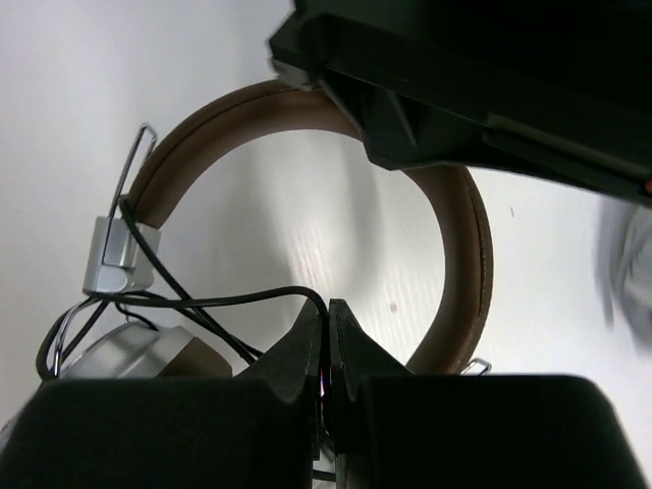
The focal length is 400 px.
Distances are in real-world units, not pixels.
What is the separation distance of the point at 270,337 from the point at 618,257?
266mm

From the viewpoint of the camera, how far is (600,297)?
0.30m

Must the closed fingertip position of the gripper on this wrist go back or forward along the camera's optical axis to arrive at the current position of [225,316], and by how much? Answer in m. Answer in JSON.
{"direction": "forward", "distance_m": 0.105}

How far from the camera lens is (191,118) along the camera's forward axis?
14.0cm

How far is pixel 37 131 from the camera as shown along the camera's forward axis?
0.23 metres

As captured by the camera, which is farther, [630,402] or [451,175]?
[630,402]

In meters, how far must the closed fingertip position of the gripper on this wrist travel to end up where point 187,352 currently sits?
0.05

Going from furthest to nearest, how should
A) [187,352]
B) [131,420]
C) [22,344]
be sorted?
[22,344] > [187,352] > [131,420]

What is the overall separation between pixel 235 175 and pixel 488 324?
202 millimetres

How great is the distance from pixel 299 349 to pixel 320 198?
17.8 cm

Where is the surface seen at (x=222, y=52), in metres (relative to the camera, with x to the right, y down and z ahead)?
(-0.070, -0.125, 0.252)

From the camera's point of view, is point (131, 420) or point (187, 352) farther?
point (187, 352)

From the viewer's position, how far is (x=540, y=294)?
29.3 cm

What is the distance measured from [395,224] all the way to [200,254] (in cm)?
12.9

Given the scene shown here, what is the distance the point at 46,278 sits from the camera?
0.23 m

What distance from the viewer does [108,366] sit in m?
0.13

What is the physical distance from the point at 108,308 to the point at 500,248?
0.26 m

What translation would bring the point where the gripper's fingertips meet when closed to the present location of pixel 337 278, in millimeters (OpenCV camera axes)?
(6, -2, 117)

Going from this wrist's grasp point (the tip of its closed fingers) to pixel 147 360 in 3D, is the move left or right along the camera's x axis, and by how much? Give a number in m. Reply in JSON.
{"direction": "left", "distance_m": 0.059}

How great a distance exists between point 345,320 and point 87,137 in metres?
0.21

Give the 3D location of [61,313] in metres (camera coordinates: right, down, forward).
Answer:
(-0.162, 0.038, 0.236)

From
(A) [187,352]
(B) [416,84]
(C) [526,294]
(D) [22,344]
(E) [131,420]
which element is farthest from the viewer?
(C) [526,294]

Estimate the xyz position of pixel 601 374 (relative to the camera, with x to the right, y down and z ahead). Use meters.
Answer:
(0.205, 0.096, 0.303)

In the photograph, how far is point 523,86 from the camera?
0.06m

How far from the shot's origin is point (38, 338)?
23.5 cm

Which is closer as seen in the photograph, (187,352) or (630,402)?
(187,352)

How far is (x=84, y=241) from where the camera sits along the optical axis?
239 mm
